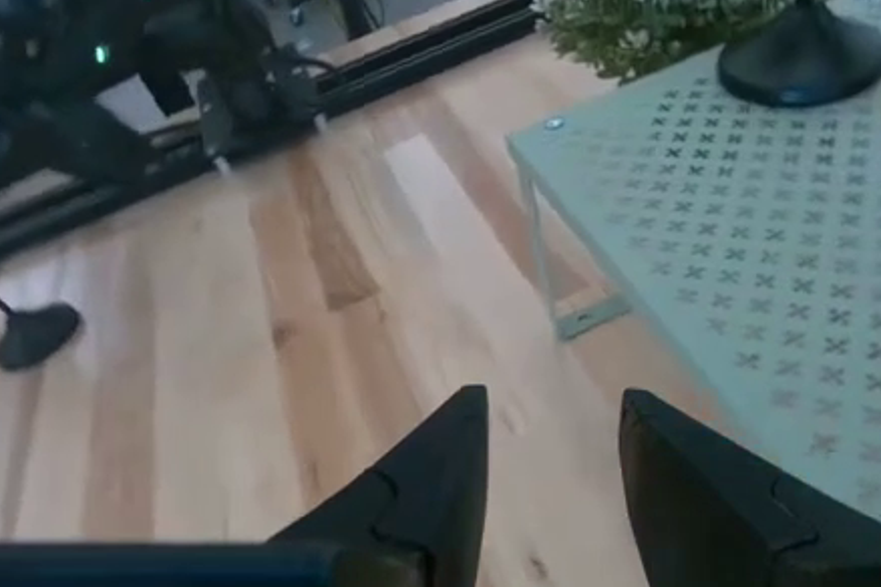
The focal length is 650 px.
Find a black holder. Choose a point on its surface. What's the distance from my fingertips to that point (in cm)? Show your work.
Where the fingertips would meet: at (557, 414), depth ≈ 10.9 cm
Black holder: at (811, 57), depth ≈ 26.5 cm
Forward = object depth - fingertip depth = 26.5 - 10.9 = 15.6 cm
Right of the fingertips ≈ 12.0 cm
Down from the fingertips ≈ -12.0 cm
Total distance = sqrt(forward^2 + right^2 + down^2) = sqrt(15.6^2 + 12.0^2 + (-12.0)^2) = 23.1 cm
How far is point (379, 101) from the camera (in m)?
0.661
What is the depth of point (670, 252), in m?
0.227
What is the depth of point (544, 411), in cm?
35.7
